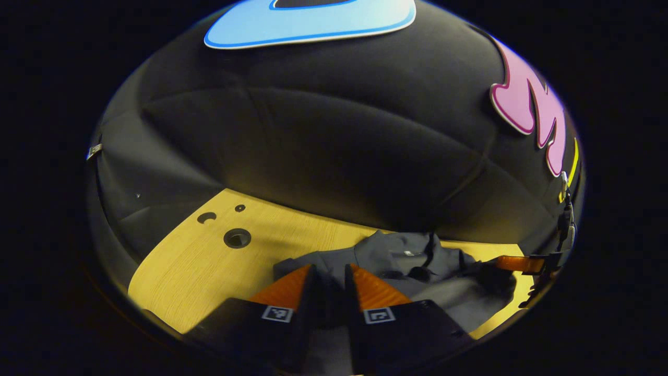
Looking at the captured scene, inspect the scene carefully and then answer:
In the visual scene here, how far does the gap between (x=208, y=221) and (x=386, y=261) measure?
0.360m

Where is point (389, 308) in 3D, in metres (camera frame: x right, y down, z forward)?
(0.030, 0.071, 0.065)

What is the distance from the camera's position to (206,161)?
273mm

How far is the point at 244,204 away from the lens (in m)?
0.348

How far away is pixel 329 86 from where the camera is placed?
14.6 centimetres

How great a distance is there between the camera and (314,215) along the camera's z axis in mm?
360

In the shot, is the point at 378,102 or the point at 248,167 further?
the point at 248,167

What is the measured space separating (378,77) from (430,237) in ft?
1.167

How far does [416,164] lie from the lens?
200 mm

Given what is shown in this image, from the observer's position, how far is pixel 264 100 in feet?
0.542

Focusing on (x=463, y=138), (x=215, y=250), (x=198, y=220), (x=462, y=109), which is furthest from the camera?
(x=198, y=220)

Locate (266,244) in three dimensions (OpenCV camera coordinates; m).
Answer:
(-0.117, 0.105, 0.264)

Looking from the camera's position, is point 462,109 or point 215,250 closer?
point 462,109

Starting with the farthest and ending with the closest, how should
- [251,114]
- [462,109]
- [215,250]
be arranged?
[215,250] → [251,114] → [462,109]

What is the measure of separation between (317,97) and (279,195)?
0.721ft

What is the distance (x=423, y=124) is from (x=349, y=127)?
87mm

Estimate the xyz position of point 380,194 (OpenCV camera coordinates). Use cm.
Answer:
(7.5, 0.4, 25.7)

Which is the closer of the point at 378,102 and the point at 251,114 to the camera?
the point at 378,102

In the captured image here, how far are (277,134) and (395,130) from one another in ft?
0.493

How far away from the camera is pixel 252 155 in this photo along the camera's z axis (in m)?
0.242

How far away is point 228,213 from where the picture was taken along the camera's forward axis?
31.0 centimetres

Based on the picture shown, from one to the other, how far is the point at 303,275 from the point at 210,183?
37.8 cm

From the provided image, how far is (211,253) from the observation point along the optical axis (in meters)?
0.210
